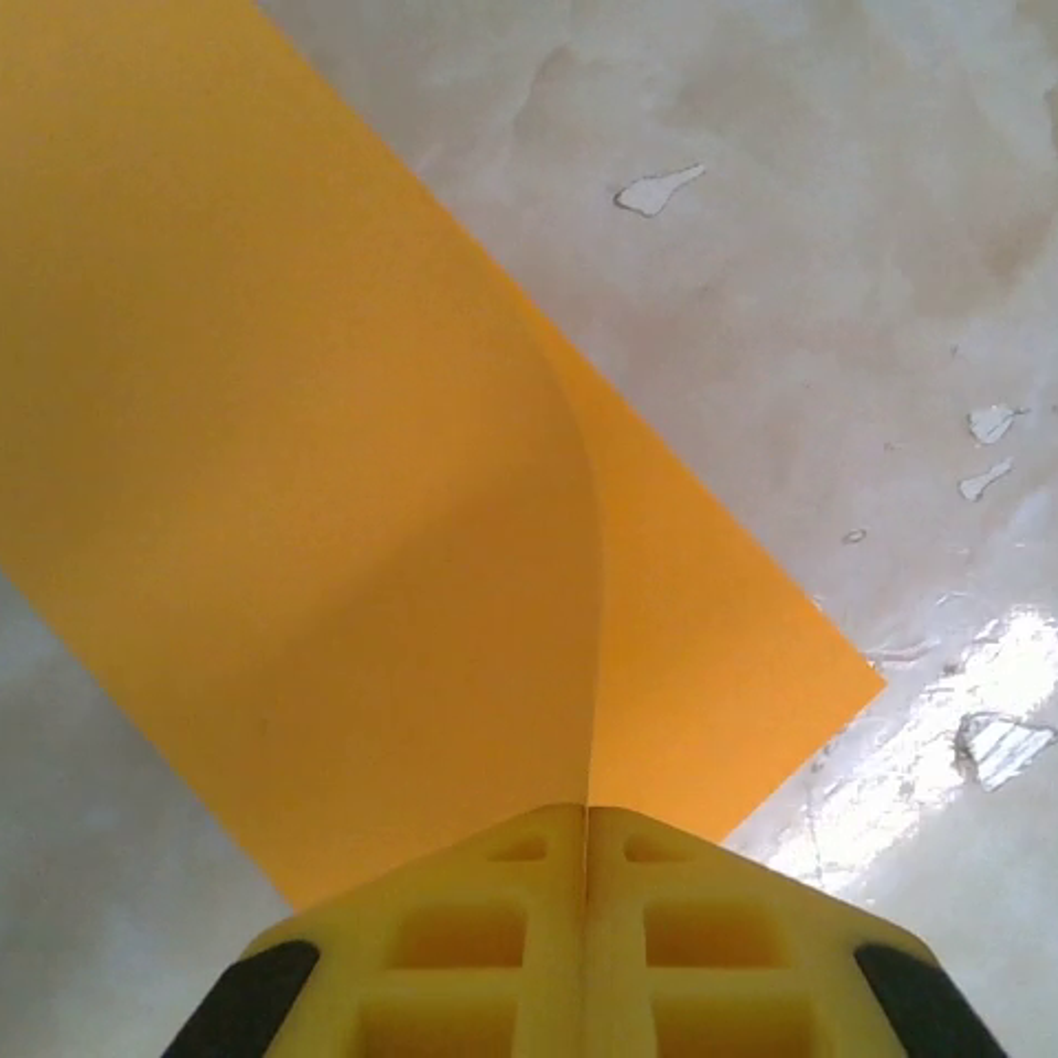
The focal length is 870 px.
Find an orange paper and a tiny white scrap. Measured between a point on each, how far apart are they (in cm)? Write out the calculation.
Orange paper: pixel (384, 567), depth: about 15.0 cm
Tiny white scrap: pixel (644, 197), depth: about 15.3 cm
Offset across the image: about 7.9 cm
Depth offset = 15.3 - 15.0 = 0.3 cm
Distance = sqrt(offset across the image^2 + depth offset^2) = sqrt(7.9^2 + 0.3^2) = 7.9 cm
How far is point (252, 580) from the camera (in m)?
0.150
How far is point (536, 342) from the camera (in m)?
0.152
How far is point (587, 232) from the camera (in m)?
0.153
